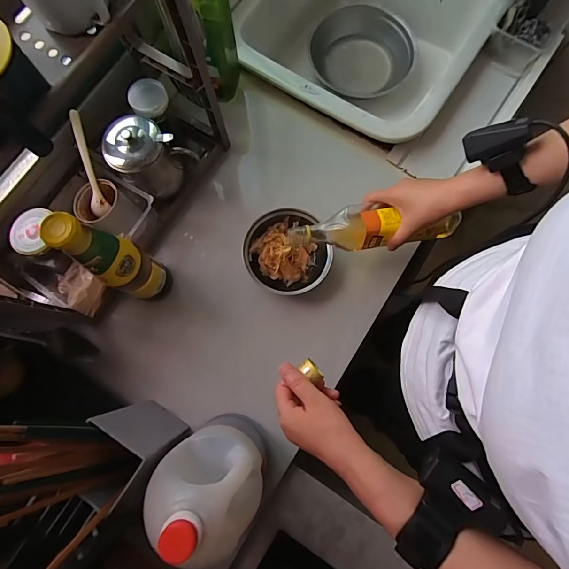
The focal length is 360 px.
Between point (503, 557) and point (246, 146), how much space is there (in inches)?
26.42

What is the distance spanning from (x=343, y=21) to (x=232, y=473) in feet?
3.142

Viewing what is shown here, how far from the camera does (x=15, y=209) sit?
21.38 inches

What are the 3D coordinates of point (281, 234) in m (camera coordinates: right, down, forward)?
(-0.004, -0.082, 0.596)

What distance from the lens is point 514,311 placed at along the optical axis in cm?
23.6

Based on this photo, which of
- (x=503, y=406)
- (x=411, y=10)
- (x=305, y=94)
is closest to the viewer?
(x=503, y=406)

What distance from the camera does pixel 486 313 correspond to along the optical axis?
0.298 metres

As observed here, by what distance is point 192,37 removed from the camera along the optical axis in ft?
1.450

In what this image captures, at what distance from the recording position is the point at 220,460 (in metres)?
0.399

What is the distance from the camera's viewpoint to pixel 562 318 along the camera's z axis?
198 millimetres

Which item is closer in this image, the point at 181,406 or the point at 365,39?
the point at 181,406

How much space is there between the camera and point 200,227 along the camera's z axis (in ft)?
2.178

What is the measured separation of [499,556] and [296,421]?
0.194 m

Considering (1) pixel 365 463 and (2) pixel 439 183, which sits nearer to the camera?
(1) pixel 365 463

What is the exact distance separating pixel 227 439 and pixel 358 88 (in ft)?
2.735

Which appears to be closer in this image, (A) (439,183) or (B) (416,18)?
(A) (439,183)

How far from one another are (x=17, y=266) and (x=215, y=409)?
0.391 m

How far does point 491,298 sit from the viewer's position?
0.301m

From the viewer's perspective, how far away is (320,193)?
0.709 meters

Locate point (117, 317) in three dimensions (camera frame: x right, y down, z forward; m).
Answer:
(-0.272, 0.053, 0.589)

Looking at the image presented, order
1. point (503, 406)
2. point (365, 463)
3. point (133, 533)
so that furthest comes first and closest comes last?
point (133, 533)
point (365, 463)
point (503, 406)

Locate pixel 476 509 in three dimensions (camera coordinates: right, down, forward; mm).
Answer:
(157, 183, 295)

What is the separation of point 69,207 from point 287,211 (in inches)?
14.60
